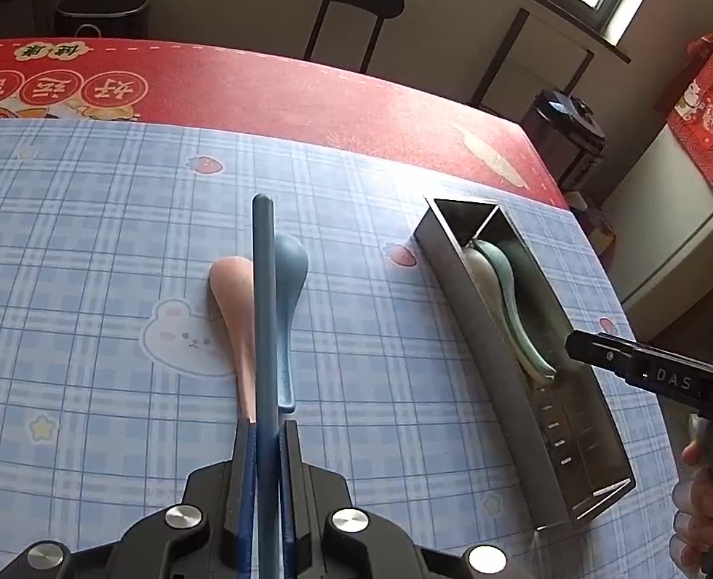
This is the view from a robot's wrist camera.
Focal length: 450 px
Give me the direct distance from the surface at column 264, row 409 to the surface at column 637, row 183. In inches, please.
75.8in.
Depth-wise, the surface at column 487, row 420 or the surface at column 549, row 86: which comes first?
The surface at column 487, row 420.
Camera-to-surface at column 264, row 409 range in inches?
4.5in.
Tell me the distance from the viewpoint to the surface at column 546, row 469. In inches, please.
10.4in.
Q: distance between the surface at column 546, row 469 and the surface at column 311, row 578 in inches?
9.9in.
Tell me how far into the scene the surface at column 637, row 183 sits, measured from the camera. In inches, please.
60.7in.
Is distance camera to the surface at column 311, row 578 smaller than 2in?
No.
Estimate how far from the lens the surface at column 180, row 205 is. In inches, please.
12.5in.
